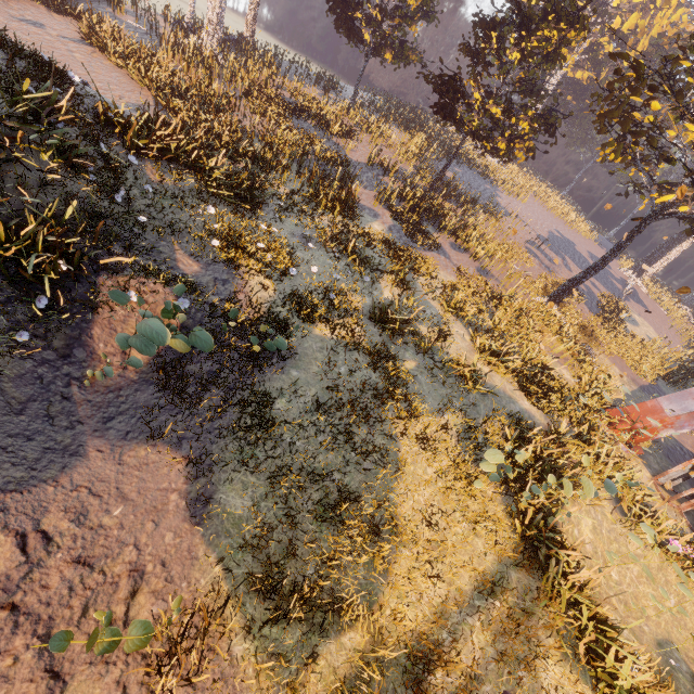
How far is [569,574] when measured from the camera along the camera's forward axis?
25.9 ft

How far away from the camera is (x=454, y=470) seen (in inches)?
355

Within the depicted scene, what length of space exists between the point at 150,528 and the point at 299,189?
15283mm

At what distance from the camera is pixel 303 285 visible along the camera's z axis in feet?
38.7

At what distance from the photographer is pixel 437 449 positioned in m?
9.31

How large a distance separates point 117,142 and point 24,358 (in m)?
7.35

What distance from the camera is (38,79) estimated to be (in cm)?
860

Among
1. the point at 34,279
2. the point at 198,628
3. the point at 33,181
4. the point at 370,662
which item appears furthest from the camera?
the point at 33,181

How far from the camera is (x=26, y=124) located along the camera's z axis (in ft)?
21.6

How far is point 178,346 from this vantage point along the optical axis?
22.6 feet

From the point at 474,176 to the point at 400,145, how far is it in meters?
10.6

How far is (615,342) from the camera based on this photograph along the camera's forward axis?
2302 centimetres

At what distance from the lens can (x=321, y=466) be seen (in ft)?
26.5

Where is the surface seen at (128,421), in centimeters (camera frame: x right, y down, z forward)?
(-437, 149, 695)

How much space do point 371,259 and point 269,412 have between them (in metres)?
9.41

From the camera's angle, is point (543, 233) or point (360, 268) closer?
point (360, 268)

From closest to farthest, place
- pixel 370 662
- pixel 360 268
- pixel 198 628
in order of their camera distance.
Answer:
pixel 198 628 → pixel 370 662 → pixel 360 268

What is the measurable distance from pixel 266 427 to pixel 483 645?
598 cm

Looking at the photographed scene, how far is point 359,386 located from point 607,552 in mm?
7204

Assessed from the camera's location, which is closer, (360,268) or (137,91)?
(360,268)

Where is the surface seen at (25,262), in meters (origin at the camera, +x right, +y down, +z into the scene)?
(-5.87, -1.54, 6.34)

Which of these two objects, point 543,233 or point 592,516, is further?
point 543,233

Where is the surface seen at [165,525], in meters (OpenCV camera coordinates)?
(-3.21, 3.15, 6.14)
